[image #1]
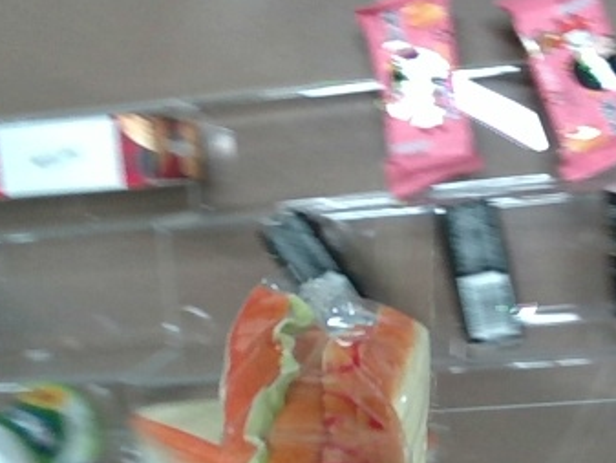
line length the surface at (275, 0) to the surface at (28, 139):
19.3 centimetres
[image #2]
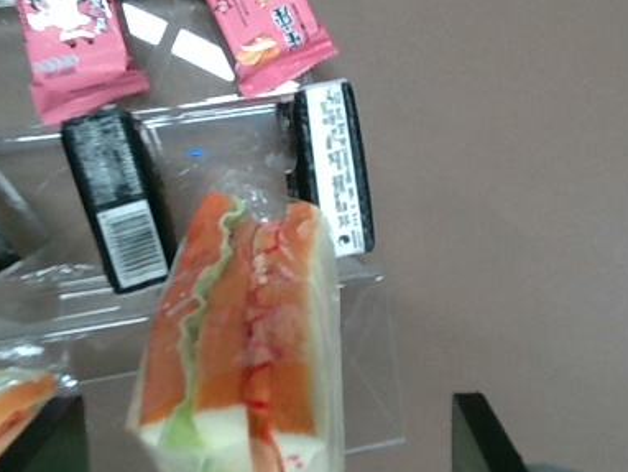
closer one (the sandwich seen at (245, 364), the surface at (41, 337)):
the sandwich seen at (245, 364)
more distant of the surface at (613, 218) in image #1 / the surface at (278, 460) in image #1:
the surface at (613, 218) in image #1
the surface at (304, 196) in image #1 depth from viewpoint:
50.5 centimetres
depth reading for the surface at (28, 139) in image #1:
41.9 centimetres
